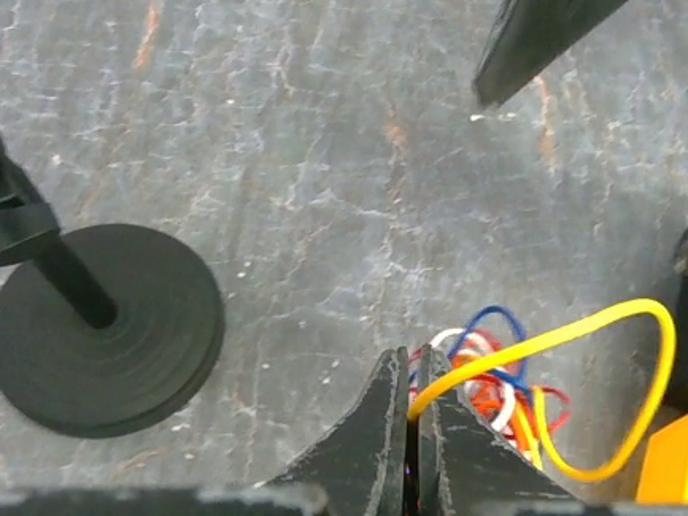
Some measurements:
What's the camera's distance to the point at (590, 289) in millimetres?
394 millimeters.
Give the depth of the point at (561, 481) relative to the camera. I need it in millimetres.
341 millimeters.
Compute the depth difference, the point at (614, 289) minus the point at (3, 470). I need it in millimetres.
54 millimeters.
How far into the scene is the point at (334, 364), counting from the camera in millimetres?
369 millimeters.
How much distance separates the camera from the point at (590, 43) in millimetres?
486 millimeters.
Is the gap between the camera and the point at (407, 124) smaller than 300 millimeters?
No.
